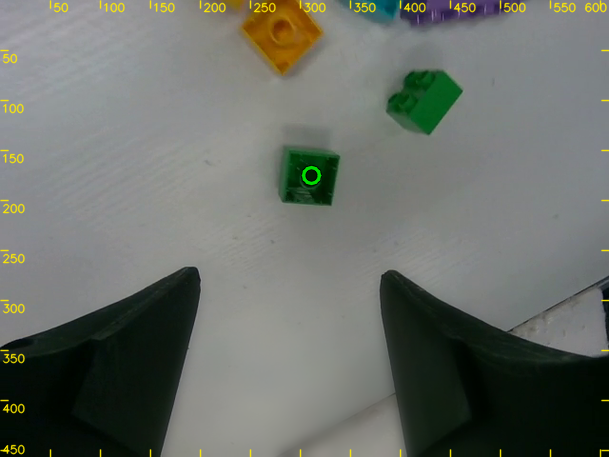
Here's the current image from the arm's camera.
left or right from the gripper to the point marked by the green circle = right
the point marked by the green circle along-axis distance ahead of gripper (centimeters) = 9.6
